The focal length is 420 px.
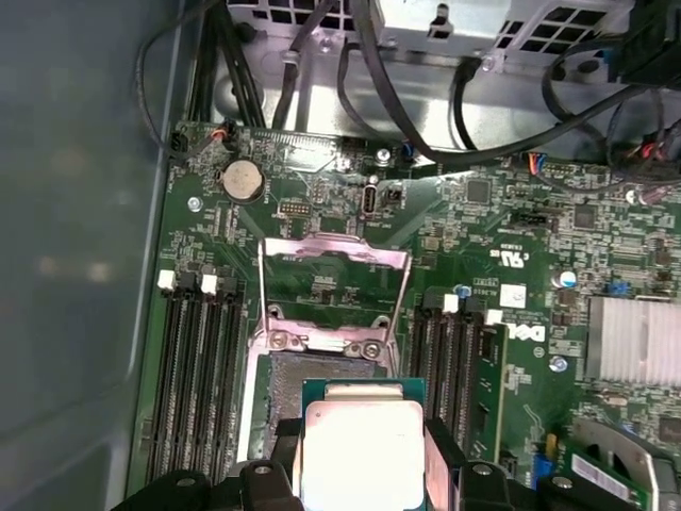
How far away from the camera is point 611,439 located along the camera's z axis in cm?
16.8

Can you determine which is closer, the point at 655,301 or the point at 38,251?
the point at 38,251

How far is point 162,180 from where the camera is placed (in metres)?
0.216

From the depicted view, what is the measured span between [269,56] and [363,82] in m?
0.056

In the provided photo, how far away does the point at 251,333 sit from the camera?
8.37 inches

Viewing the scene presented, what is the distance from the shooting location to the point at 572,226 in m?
0.222

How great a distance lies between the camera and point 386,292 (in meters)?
0.217

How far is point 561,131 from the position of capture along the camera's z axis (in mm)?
210

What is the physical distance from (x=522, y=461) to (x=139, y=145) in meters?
0.242

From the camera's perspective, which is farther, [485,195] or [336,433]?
[485,195]

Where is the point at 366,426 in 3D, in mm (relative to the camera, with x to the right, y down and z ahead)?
(10, 57, 145)

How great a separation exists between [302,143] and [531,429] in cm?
18.9

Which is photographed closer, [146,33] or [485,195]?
[146,33]

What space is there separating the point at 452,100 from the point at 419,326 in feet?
0.423

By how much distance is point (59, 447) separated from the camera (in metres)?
0.154

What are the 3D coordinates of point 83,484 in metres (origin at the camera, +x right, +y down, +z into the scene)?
(-0.107, 0.095, 0.175)

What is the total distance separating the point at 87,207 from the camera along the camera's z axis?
0.157 meters

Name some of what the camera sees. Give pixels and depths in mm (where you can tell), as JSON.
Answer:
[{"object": "coin battery", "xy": [242, 181], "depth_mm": 214}, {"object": "raised load plate", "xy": [332, 248]}, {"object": "cpu", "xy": [362, 452], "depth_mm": 144}]
